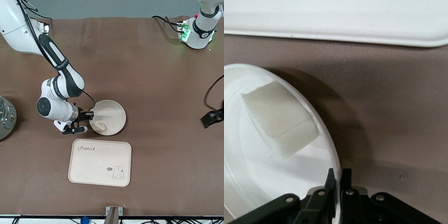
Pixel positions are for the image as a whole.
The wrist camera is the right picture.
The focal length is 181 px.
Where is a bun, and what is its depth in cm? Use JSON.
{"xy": [278, 122], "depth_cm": 14.1}
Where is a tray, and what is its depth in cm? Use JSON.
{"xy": [342, 18], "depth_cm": 13.5}
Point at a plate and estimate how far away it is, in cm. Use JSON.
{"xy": [230, 154], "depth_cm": 23.1}
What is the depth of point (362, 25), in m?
0.131
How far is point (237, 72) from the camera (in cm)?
17.1
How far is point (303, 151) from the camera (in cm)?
18.6
